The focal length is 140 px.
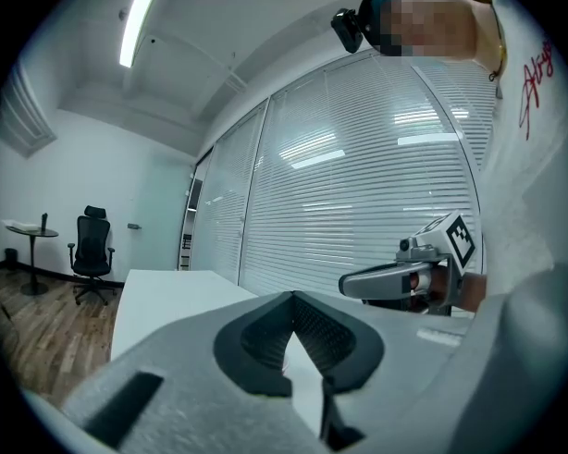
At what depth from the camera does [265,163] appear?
0.911 metres

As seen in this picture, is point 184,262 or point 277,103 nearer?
point 277,103

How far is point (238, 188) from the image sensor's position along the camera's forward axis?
107.0cm

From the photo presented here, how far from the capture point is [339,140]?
595 millimetres

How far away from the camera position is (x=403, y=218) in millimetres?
394

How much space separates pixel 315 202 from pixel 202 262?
4.287ft

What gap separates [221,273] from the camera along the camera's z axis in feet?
3.378

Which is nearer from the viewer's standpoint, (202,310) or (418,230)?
(418,230)

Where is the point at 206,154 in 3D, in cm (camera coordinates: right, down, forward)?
(-135.2, -124.6, 210.2)

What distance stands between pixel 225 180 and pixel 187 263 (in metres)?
2.042

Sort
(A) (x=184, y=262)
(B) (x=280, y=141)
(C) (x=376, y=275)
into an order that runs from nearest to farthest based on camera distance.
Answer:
1. (C) (x=376, y=275)
2. (B) (x=280, y=141)
3. (A) (x=184, y=262)

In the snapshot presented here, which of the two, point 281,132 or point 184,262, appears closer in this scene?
point 281,132

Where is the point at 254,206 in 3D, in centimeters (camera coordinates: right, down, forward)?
(-19.1, -13.4, 90.0)

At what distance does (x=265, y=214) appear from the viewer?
2.720 feet

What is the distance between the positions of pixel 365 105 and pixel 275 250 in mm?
914

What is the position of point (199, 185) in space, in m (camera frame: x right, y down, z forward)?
(-1.710, -0.832, 2.524)

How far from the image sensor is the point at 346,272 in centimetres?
49.5

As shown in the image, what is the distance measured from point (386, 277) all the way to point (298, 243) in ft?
1.764

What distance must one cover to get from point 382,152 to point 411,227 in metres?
0.331

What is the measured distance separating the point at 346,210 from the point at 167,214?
9.316 feet

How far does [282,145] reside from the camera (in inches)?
33.12

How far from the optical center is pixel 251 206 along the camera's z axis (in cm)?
92.1

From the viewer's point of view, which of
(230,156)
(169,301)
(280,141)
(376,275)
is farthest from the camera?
(230,156)
